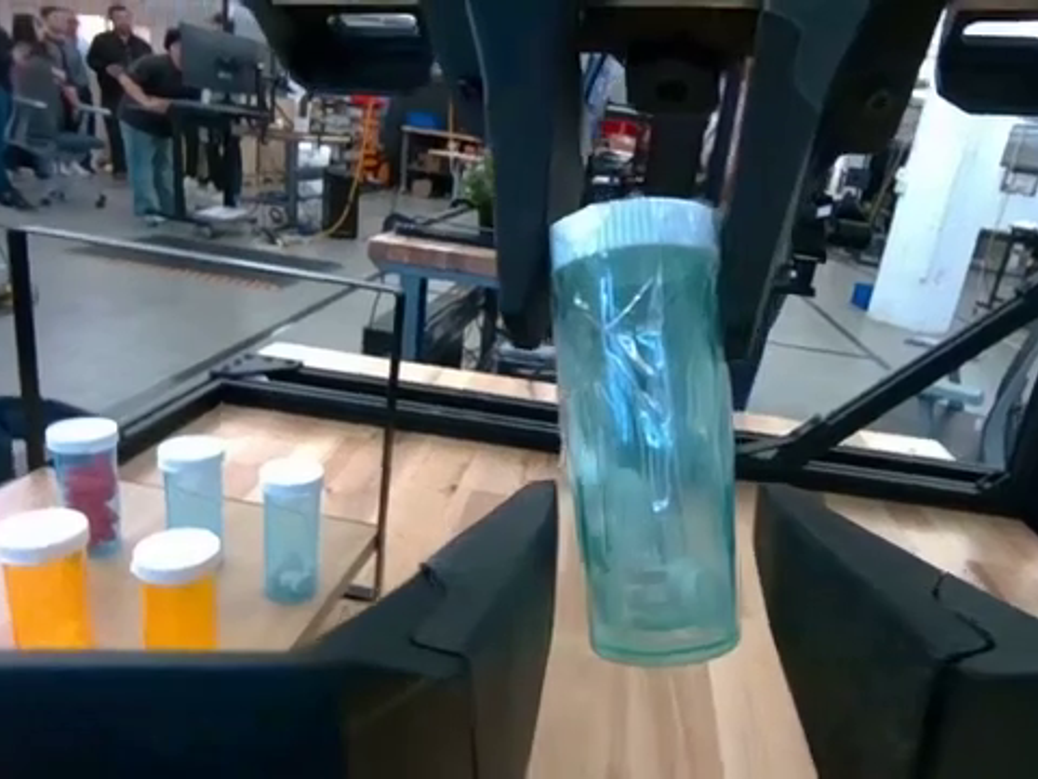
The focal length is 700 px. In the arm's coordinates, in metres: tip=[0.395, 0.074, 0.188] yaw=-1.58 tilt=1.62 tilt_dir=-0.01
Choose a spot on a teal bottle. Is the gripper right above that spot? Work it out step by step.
Teal bottle: pixel (641, 366)
Spot straight below the gripper: (670, 517)
Offset right in the picture ≈ -0.007 m
Offset up in the picture ≈ 0.006 m
Picture right, in the arm's axes = (cos(yaw), sin(yaw)) = (cos(-1.58), sin(-1.58)) = (-0.009, -1.000)
Picture up, in the arm's axes = (-sin(yaw), cos(yaw)) = (1.000, -0.009)
Move = offset right × picture right + offset up × picture up = -0.007 × (-0.009, -1.000) + 0.006 × (1.000, -0.009) = (0.006, 0.007) m
New position = tip + move = (0.395, 0.074) + (0.006, 0.007) = (0.401, 0.081) m
Length of the move = √(0.006² + 0.007²) = 0.009 m
Lined up (within 0.02 m)? 0.009 < 0.02, so yes
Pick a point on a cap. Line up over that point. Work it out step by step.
Cap: pixel (176, 559)
Spot straight below the gripper: (670, 517)
Offset right in the picture ≈ -0.145 m
Offset up in the picture ≈ 0.111 m (measured parallel to the ground, though from here the point appears below the landing spot)
Picture right, in the arm's axes = (cos(yaw), sin(yaw)) = (cos(-1.58), sin(-1.58)) = (-0.009, -1.000)
Picture up, in the arm's axes = (-sin(yaw), cos(yaw)) = (1.000, -0.009)
Move = offset right × picture right + offset up × picture up = -0.145 × (-0.009, -1.000) + 0.111 × (1.000, -0.009) = (0.112, 0.144) m
New position = tip + move = (0.395, 0.074) + (0.112, 0.144) = (0.507, 0.218) m
Length of the move = √(0.112² + 0.144²) = 0.182 m
Lined up already (within 0.02 m)? 0.182 ≥ 0.02, so no
